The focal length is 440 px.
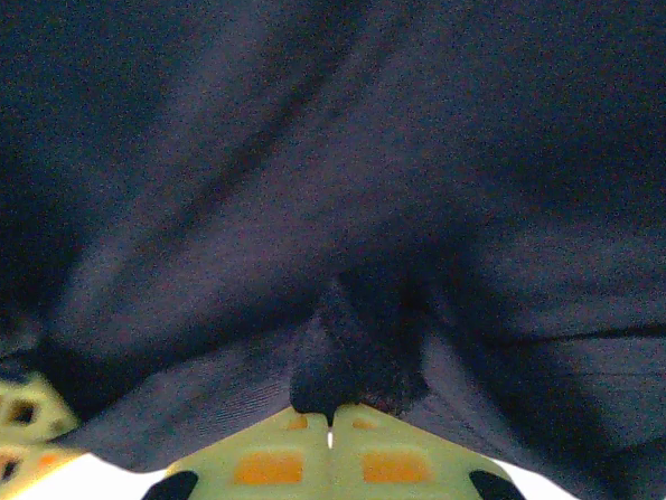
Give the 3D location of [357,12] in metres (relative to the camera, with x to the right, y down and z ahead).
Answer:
(0.009, -0.085, 0.158)

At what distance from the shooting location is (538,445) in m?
0.155

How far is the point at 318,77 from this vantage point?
16.5cm

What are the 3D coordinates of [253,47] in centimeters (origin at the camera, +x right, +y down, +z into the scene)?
(-3.1, -7.8, 17.0)

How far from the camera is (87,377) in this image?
0.712 feet

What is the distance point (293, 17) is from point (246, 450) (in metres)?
0.152

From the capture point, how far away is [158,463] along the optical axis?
18.0 centimetres

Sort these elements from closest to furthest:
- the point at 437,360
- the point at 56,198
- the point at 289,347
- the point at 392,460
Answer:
1. the point at 392,460
2. the point at 437,360
3. the point at 289,347
4. the point at 56,198

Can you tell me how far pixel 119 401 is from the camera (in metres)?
0.188

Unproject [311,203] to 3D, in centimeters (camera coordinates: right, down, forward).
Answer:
(-0.8, -1.9, 17.4)

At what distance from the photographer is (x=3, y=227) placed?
8.67 inches

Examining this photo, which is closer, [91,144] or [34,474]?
[34,474]

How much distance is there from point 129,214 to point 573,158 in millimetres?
178

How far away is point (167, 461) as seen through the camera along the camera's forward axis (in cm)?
17.9

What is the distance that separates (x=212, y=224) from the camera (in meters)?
0.187

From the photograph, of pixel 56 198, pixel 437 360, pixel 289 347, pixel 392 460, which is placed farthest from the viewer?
pixel 56 198

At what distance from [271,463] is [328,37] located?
14.6 cm

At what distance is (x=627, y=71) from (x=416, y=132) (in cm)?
6.7

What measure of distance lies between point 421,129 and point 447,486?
12.7 cm

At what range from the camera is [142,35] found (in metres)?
0.182

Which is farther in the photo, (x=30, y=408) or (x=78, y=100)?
(x=78, y=100)

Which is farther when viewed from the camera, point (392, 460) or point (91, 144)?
point (91, 144)

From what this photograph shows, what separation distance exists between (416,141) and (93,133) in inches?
5.66
